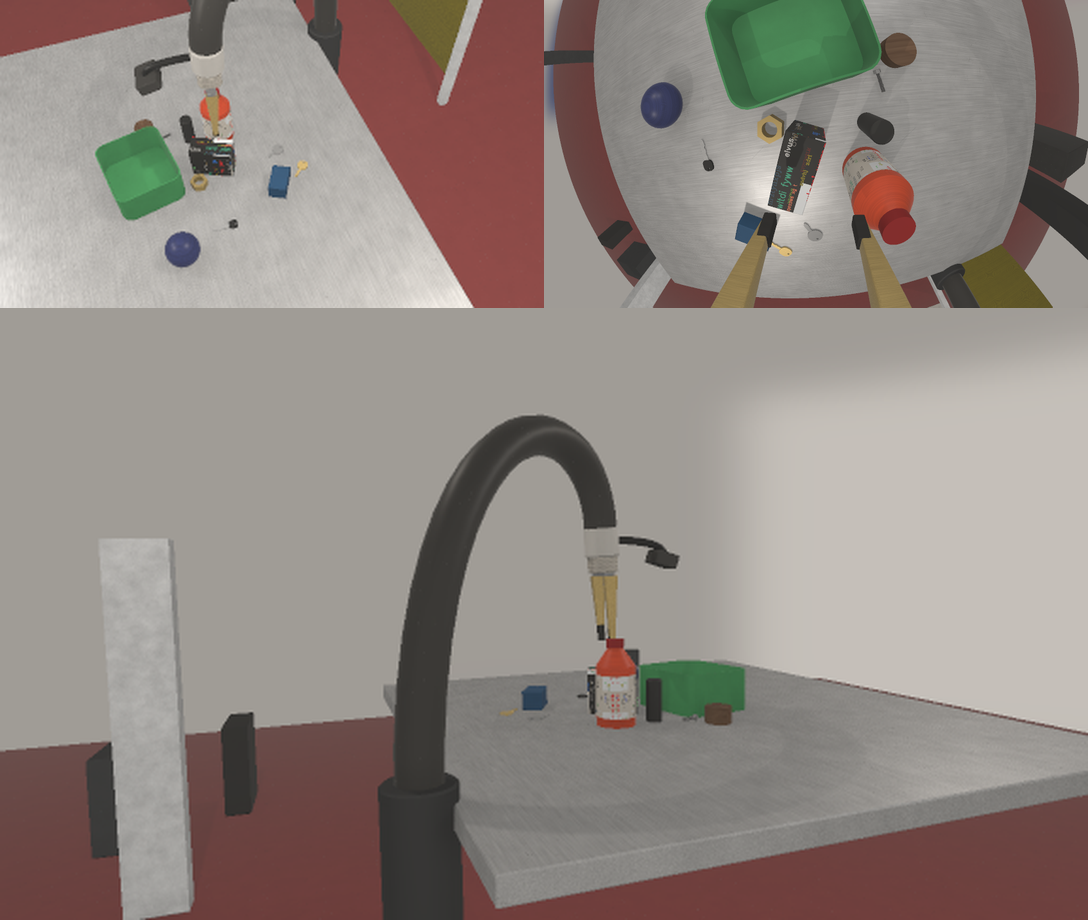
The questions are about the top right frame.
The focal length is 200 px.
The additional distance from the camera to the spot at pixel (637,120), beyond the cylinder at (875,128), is 6.6 centimeters.
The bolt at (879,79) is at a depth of 23.0 centimeters.
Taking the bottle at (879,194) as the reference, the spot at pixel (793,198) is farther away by 3.9 centimeters.
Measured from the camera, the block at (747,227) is 26.8 centimeters away.
